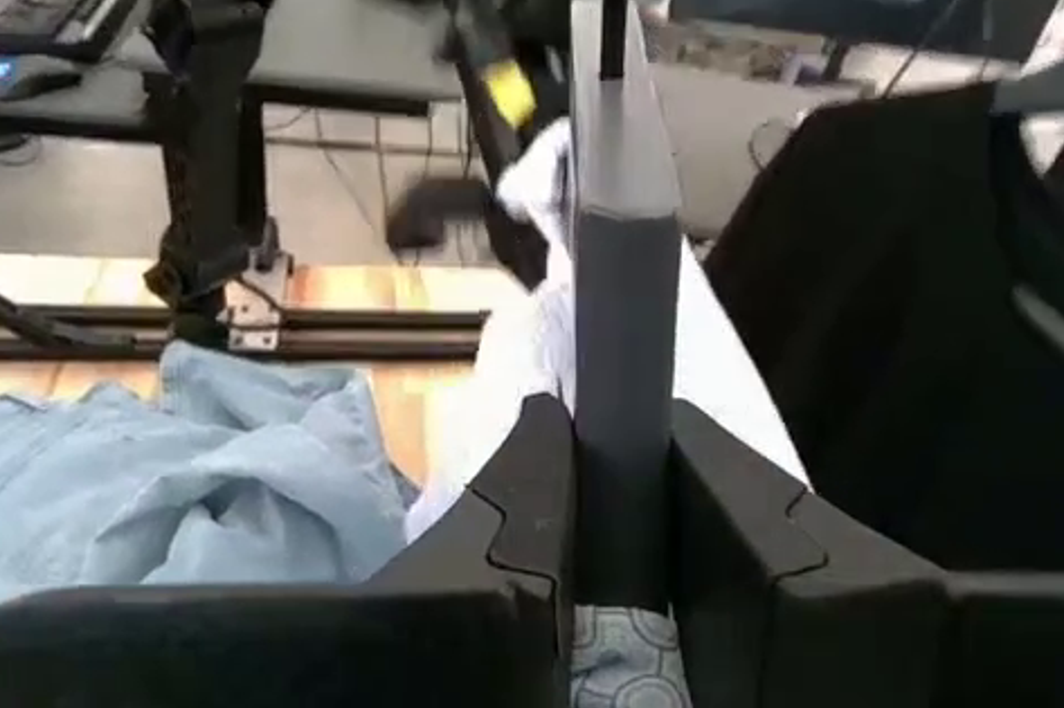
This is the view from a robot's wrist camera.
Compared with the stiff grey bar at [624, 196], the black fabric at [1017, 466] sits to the right in the photo.
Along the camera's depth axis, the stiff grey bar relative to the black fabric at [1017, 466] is closer.
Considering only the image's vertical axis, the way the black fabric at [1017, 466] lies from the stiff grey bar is down.
